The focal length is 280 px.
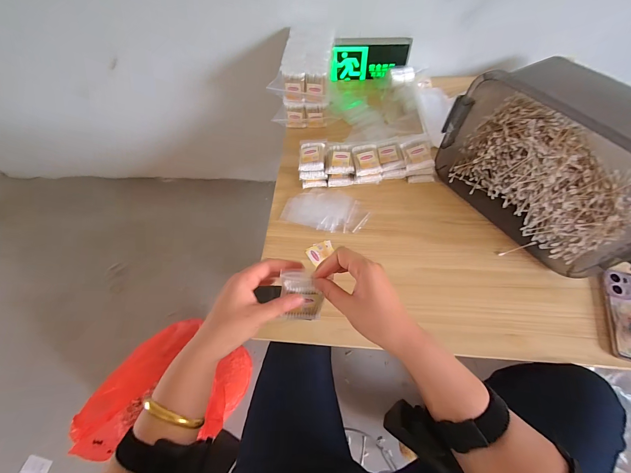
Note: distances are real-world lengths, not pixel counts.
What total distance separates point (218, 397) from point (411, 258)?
0.551m

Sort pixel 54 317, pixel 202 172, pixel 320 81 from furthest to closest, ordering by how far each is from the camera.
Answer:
pixel 202 172 > pixel 54 317 > pixel 320 81

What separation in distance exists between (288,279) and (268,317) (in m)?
0.052

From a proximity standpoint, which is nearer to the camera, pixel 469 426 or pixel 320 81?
pixel 469 426

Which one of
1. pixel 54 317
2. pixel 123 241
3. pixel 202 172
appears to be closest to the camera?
pixel 54 317

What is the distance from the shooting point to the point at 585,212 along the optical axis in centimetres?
54.1

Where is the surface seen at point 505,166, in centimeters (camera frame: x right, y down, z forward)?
(41.7, -15.4, 61.8)

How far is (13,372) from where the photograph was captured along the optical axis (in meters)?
0.972

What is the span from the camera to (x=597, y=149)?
537 millimetres

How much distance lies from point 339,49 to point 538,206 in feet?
2.168

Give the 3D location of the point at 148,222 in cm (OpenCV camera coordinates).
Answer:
(-83.2, -7.0, 140.5)

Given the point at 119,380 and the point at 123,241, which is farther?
the point at 123,241

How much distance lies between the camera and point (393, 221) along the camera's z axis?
64.1 centimetres

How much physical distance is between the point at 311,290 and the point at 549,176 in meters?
0.528

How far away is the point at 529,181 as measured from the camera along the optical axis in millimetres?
587

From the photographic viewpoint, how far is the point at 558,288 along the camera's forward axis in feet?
1.800

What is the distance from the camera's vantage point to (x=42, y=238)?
4.363 ft

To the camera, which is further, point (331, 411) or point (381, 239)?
point (381, 239)

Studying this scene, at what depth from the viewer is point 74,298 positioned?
1198mm

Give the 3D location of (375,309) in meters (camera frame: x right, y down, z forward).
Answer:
(0.062, 0.076, 0.292)

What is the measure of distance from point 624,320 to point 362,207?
51.0 cm

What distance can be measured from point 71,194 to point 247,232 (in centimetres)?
89.6

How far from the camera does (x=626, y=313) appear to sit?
1.637ft
